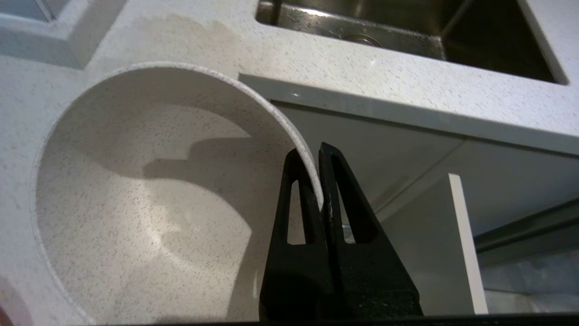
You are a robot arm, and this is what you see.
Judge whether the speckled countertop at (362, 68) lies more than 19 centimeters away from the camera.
yes
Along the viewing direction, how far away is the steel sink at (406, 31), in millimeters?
832 millimeters
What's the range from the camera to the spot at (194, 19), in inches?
18.4 inches
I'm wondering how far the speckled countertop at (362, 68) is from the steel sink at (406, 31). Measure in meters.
0.511 meters
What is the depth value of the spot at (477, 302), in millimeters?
330 millimeters
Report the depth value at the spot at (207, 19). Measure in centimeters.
47.1 centimeters
